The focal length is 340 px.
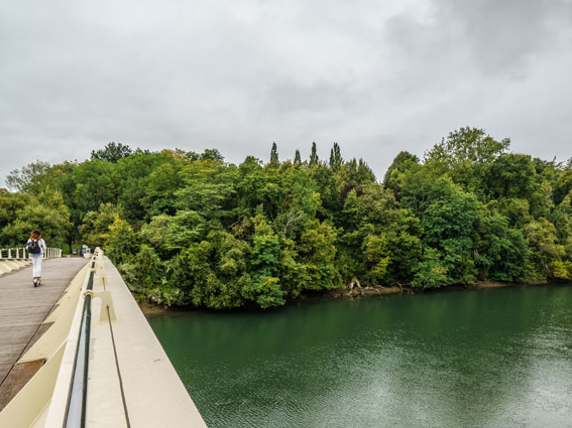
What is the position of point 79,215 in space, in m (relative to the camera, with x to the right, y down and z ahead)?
(-19.45, 0.10, 35.11)

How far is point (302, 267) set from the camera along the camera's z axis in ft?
62.8

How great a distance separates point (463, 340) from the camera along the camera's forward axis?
537 inches

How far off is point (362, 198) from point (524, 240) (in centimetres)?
1395

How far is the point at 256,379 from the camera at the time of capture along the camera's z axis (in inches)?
435

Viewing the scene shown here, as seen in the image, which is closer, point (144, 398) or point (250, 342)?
point (144, 398)

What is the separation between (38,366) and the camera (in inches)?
118

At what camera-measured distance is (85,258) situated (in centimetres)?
2017

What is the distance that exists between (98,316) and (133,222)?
28218 millimetres

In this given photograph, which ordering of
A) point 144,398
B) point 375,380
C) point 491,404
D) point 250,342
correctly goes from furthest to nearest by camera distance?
1. point 250,342
2. point 375,380
3. point 491,404
4. point 144,398

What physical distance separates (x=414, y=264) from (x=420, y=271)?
2.13ft

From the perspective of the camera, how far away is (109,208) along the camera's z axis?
30891mm

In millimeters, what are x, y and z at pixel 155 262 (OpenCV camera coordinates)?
(-6641, 2533, 18604)

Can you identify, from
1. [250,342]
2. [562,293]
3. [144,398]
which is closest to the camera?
[144,398]

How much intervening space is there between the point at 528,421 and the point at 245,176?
17120 mm

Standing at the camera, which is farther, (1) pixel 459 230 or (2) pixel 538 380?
(1) pixel 459 230

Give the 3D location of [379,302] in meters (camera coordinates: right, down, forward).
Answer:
(6.04, 5.68, 20.78)

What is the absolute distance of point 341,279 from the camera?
72.1 ft

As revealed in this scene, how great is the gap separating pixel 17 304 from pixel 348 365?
964cm

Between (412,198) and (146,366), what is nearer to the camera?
(146,366)

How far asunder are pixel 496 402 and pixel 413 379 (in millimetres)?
2463

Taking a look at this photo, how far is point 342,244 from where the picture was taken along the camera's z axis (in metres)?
23.6

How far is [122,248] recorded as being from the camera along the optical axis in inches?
804
